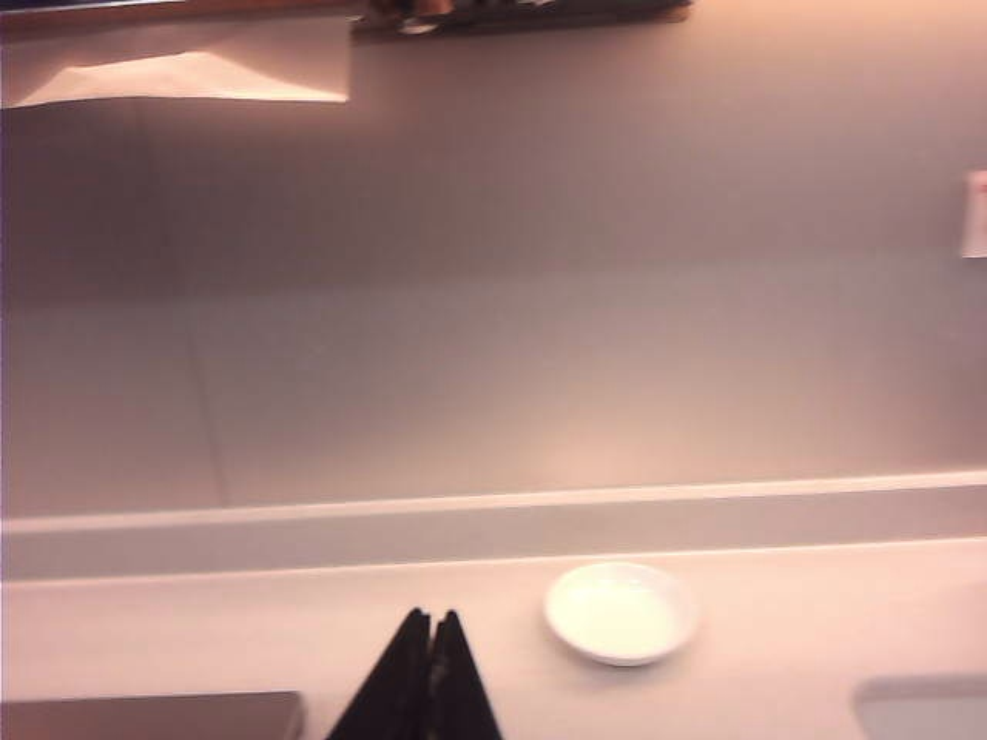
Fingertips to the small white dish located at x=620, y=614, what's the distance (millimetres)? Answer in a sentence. The gap is 433 mm.
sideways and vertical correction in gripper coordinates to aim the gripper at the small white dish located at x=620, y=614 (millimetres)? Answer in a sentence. Shift 87 mm to the right and 326 mm down.
